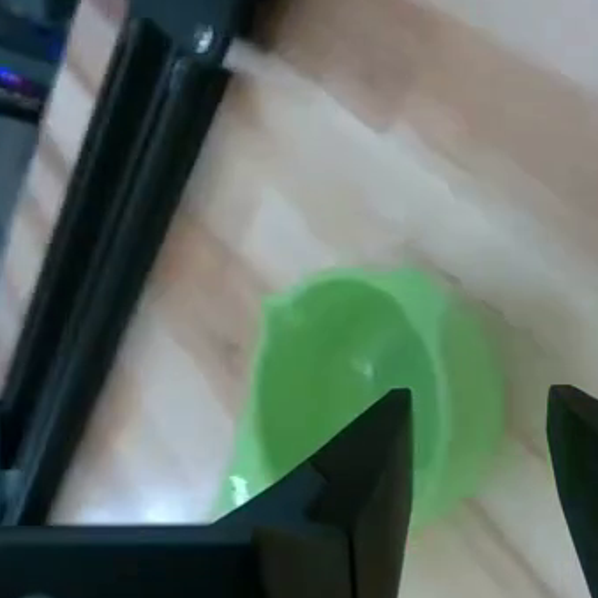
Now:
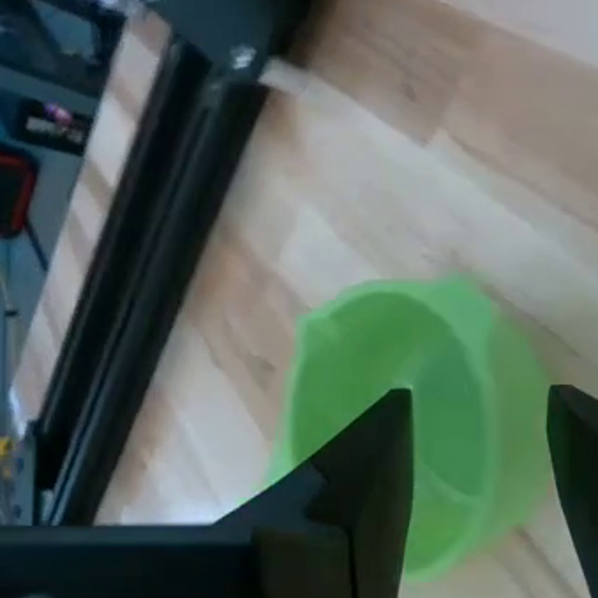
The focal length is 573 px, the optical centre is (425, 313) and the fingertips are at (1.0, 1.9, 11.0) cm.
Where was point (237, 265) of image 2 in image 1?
[200, 247]
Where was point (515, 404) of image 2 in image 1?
[467, 385]
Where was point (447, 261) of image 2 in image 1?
[404, 246]
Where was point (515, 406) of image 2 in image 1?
[467, 387]
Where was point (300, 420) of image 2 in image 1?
[265, 401]
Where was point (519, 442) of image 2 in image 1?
[471, 421]
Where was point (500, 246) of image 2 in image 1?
[454, 232]
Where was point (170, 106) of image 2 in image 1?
[130, 85]
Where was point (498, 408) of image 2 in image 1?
[450, 391]
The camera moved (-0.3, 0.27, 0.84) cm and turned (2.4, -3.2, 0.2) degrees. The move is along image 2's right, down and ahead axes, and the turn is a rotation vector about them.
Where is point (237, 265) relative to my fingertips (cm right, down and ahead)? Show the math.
Same point in image 1: (200, 247)
Lens distortion: small
Without the rotation = (200, 247) rotated by (-2.4, 3.2, -0.2) degrees = (237, 273)
Parallax in y = 273 − 265 = 8 px, too small to triangulate
Estimated depth ≈ 26.3 cm
Right of the camera = (x − centre x) × depth ÷ focal length = (237 − 425) × 26.3 ÷ 573 = -8.6 cm
Down from the camera = (y − centre y) × depth ÷ focal length = (265 − 313) × 26.3 ÷ 573 = -2.2 cm
Offset = (right, down, depth) − fingertips = (-8.6, -2.2, 26.3) − (1.0, 1.9, 11.0) = (-9.6, -4.1, 15.3) cm
Would closing now pinch that exact spot? no
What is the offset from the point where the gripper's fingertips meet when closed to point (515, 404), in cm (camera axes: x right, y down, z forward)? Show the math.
Same point in image 1: (467, 385)
Lens distortion: small
Without the rotation = (467, 385) rotated by (-2.4, 3.2, -0.2) degrees = (500, 410)
Parallax in x = 500 − 515 = -15 px
Pixels from centre = 500 − 425 = 75 px
Depth = (focal length × move right − pixels from centre × move ahead) ÷ parallax = (573 × (-0.3) − 75 × 0.84) ÷ (-15) = (-171.9 − 63) ÷ (-15) = -234.9 ÷ (-15) = 15.7 cm
Right of the camera = (x − centre x) × depth ÷ focal length = (515 − 425) × 15.7 ÷ 573 = 2.5 cm
Down from the camera = (y − centre y) × depth ÷ focal length = (404 − 313) × 15.7 ÷ 573 = 2.5 cm
Offset = (right, down, depth) − fingertips = (2.5, 2.5, 15.7) − (1.0, 1.9, 11.0) = (1.5, 0.6, 4.7) cm
Would closing now pinch that exact spot? no
